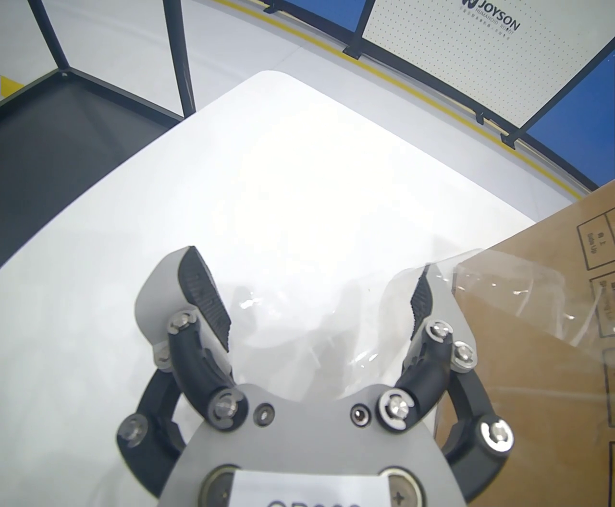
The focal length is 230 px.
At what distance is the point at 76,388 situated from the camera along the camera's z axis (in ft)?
0.389

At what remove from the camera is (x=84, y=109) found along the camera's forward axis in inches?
17.22

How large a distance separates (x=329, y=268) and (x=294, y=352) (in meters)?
0.071

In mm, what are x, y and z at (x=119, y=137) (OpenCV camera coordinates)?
(-385, -231, 431)

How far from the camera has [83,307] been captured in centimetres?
13.5

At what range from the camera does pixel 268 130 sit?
24.2 centimetres

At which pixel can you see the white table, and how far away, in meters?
(288, 168), 0.227 meters

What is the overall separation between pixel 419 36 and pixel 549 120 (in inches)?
46.44

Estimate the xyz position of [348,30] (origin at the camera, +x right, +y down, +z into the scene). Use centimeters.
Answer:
(25.7, -171.6, 166.6)

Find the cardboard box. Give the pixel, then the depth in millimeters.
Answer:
(529, 345), 124 millimeters

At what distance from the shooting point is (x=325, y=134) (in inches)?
10.36

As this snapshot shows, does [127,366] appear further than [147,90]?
No

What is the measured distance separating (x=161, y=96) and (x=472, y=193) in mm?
1387

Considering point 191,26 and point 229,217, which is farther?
point 191,26

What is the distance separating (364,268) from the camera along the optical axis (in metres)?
0.201

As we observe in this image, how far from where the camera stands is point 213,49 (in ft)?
4.312

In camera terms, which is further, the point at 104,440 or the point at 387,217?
the point at 387,217

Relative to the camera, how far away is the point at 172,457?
0.202ft

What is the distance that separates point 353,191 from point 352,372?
0.548 feet
